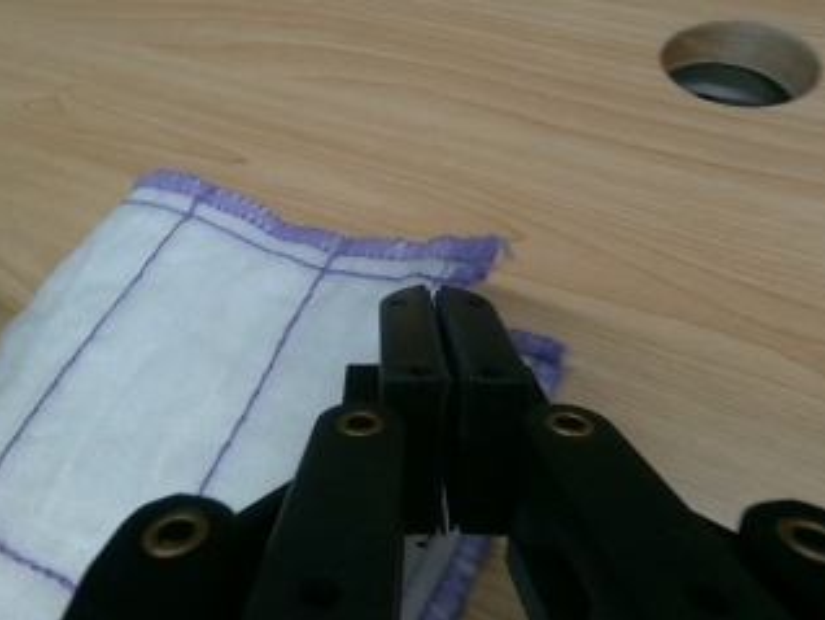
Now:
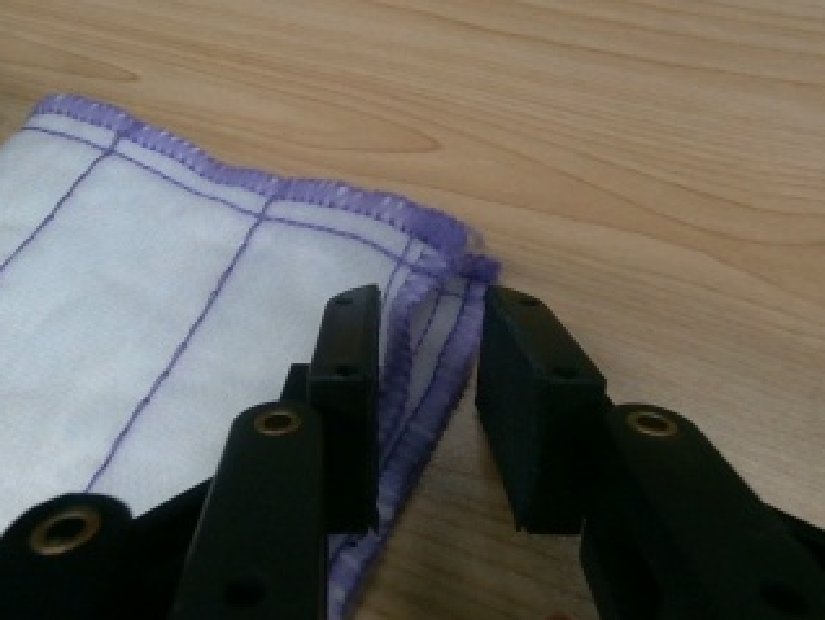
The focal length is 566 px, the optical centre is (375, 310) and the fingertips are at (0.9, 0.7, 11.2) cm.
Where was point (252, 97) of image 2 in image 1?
[349, 183]
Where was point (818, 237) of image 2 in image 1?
out of view
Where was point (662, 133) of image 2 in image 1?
[729, 234]
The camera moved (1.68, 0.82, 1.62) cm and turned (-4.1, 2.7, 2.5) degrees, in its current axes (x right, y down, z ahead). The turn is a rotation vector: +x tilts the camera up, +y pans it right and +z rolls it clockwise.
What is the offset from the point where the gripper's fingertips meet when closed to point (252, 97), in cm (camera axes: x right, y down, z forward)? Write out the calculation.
Match in image 1: (349, 183)
Lens distortion: small
Corrected for the turn = (349, 183) rotated by (4.1, -2.7, -2.5) degrees = (315, 141)
Parallax in x = 315 - 252 = 63 px
Pixels from centre = 315 - 375 = -60 px
Depth = (focal length * move right - pixels from centre * move ahead) / parallax = (566 * 1.68 - (-60) * 1.62) / 63 = (950.88 - (-97.2)) / 63 = 1048.08 / 63 = 16.6 cm
Right of the camera = (x - centre x) * depth / focal length = (252 - 375) * 16.6 / 566 = -3.6 cm
Down from the camera = (y - centre y) * depth / focal length = (97 - 310) * 16.6 / 566 = -6.2 cm
From the fingertips = (right, down, depth) - fingertips = (-3.6, -6.2, 16.6) - (0.9, 0.7, 11.2) = (-4.5, -6.9, 5.4) cm
Is that point where the fingertips would close? no
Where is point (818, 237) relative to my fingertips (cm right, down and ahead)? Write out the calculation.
Match in image 1: out of view, so can't triangulate
Depth: about 12.2 cm
Right of the camera: about 9.7 cm
Down from the camera: about -1.6 cm
From the fingertips = (right, down, depth) - fingertips = (9.7, -1.6, 12.2) - (0.9, 0.7, 11.2) = (8.8, -2.3, 1.0) cm
Is that point where the fingertips would close? no
